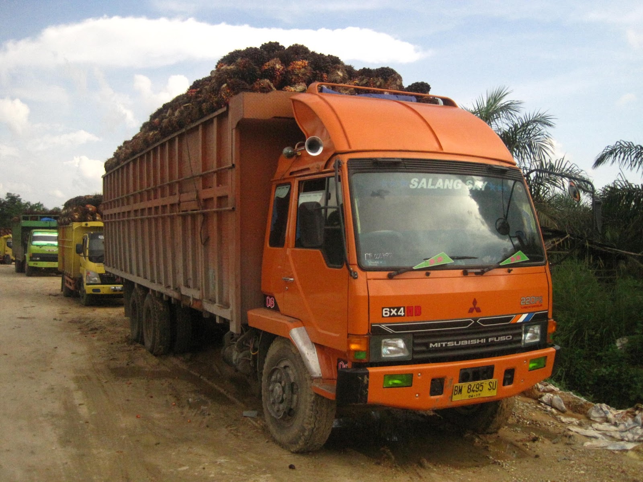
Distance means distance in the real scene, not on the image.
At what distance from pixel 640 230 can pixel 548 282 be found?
528cm

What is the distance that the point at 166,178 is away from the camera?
7.86 meters

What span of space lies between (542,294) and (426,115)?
5.69 feet

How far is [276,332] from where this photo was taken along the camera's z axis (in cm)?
490

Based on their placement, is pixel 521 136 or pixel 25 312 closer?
pixel 521 136

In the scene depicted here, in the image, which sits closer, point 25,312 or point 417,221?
point 417,221

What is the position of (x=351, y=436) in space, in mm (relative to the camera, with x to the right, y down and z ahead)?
(276, 1801, 5453)

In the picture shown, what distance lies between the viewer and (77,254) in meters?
16.5

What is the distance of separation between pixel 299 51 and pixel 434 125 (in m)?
2.08

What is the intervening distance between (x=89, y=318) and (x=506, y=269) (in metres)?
11.1

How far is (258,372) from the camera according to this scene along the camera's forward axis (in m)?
5.61

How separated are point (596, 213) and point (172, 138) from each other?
5.08 m

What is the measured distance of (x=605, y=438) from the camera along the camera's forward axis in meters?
5.38

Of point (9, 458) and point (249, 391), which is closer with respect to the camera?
point (9, 458)

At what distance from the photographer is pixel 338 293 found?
424 centimetres

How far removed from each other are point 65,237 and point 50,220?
518 inches

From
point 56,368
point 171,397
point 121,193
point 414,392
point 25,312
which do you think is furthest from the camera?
point 25,312

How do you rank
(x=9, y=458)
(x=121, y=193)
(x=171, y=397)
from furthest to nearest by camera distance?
(x=121, y=193), (x=171, y=397), (x=9, y=458)

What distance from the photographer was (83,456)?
4.99 meters

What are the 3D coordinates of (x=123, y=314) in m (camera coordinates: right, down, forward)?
(-4.75, 1.76, 14.22)

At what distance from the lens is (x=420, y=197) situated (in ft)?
14.5

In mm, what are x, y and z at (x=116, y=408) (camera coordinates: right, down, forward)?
(-2211, 1811, 6391)

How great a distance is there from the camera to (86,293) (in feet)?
49.5
